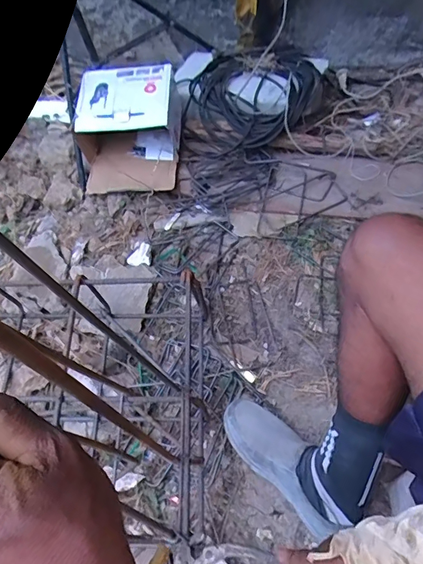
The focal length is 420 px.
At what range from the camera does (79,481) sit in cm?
20.1

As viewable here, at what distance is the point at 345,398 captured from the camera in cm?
54.8

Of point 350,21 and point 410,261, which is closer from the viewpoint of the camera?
point 410,261

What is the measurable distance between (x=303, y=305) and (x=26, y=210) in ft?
2.236

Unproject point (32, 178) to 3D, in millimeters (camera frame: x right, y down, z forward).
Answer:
(-445, -257, 1053)

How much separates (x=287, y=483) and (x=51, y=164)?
3.097 feet

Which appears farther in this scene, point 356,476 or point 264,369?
point 264,369

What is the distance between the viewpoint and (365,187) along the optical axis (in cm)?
96.4

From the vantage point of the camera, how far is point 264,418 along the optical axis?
0.708 metres

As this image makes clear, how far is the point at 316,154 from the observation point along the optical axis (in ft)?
3.326

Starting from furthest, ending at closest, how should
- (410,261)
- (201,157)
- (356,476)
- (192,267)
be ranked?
(201,157)
(192,267)
(356,476)
(410,261)

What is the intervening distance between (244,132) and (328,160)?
21.6 cm

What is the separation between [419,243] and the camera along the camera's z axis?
0.443 metres

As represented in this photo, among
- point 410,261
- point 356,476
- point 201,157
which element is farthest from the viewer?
point 201,157

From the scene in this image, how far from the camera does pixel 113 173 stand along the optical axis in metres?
1.001

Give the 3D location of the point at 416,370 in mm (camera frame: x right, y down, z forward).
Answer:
(213, 91, 440)

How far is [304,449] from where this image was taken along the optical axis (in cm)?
64.6

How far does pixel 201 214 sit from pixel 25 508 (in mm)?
856

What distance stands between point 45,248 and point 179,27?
0.710 m

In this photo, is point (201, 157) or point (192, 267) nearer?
point (192, 267)

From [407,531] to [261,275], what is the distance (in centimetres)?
60.0

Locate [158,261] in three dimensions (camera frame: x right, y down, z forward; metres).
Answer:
(-0.118, -0.046, 0.948)

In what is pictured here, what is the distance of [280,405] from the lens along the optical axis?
779mm
